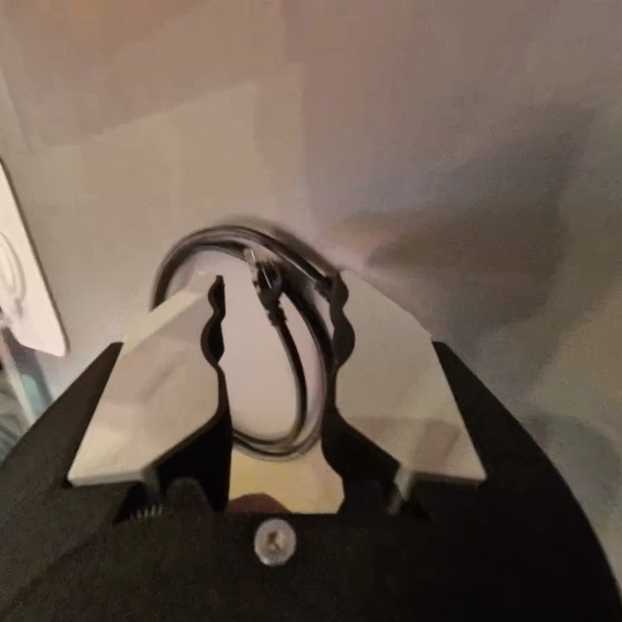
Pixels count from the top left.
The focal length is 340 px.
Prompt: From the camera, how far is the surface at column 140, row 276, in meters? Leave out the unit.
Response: 0.244

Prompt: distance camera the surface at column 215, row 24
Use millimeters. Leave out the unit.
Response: 149

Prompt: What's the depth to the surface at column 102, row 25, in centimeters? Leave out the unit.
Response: 18.1

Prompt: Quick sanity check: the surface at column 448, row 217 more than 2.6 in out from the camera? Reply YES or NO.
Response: YES.

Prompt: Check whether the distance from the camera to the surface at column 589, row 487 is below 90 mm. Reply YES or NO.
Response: NO.

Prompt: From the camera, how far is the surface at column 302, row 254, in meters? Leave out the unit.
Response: 0.168

